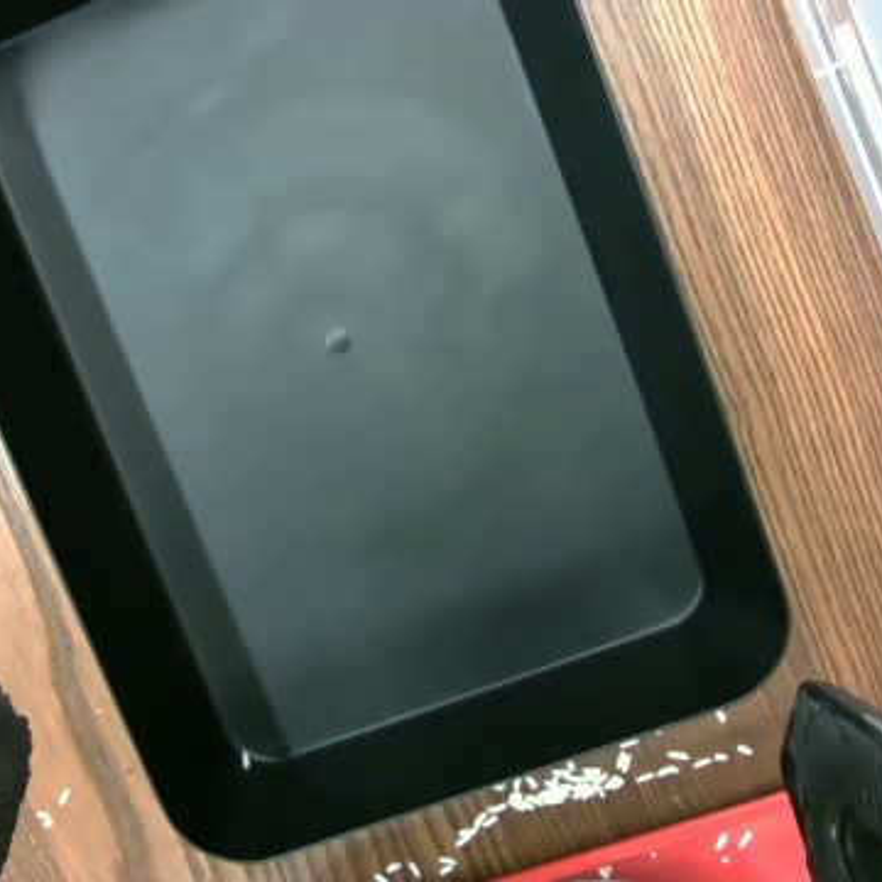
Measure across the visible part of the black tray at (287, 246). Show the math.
Real span: about 19.2 cm
Opposite edges: (14, 451), (651, 224)
Span in the image = sqrt((651 - 14)^2 + (451 - 224)^2) = 676 px
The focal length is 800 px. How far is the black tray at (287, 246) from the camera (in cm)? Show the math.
Distance = focal length * real span / span in the image = 800 * 19.2 / 676 = 22.7 cm
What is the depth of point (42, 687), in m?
0.272
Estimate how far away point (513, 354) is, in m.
0.252
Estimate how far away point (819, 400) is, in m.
0.252
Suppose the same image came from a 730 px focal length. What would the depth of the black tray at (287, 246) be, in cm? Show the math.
Distance = focal length * real span / span in the image = 730 * 19.2 / 676 = 20.7 cm
